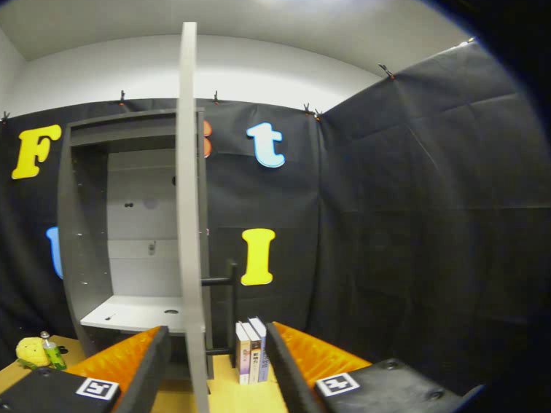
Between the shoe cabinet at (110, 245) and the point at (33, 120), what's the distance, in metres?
Around 0.990m.
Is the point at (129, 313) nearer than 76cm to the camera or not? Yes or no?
Yes.
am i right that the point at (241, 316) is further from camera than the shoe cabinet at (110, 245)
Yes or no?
Yes.
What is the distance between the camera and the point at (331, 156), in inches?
Around 48.3in.
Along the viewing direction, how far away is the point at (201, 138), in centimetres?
Around 52.1cm.
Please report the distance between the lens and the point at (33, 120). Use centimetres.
Around 67.9cm.
